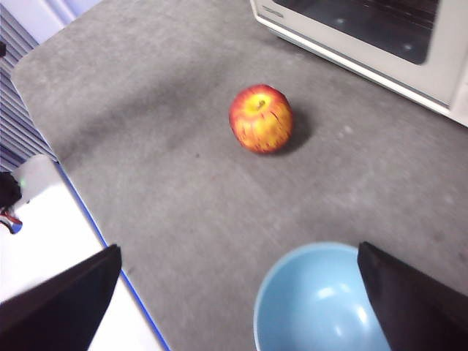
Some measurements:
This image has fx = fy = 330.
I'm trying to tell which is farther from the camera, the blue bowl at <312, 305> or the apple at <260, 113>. the apple
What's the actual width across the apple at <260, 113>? about 6.8 centimeters
